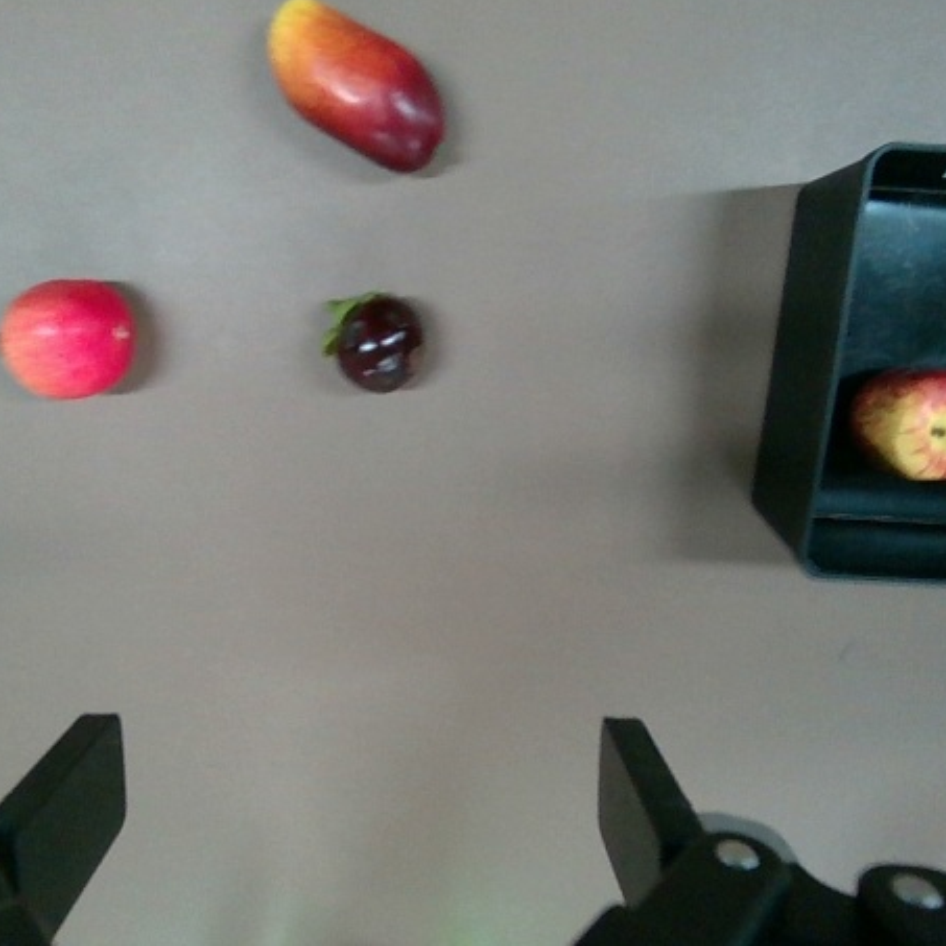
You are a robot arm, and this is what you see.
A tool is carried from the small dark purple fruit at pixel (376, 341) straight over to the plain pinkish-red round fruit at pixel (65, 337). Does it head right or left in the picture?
Left
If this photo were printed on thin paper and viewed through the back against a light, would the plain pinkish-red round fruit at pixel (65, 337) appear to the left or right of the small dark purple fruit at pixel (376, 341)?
Right
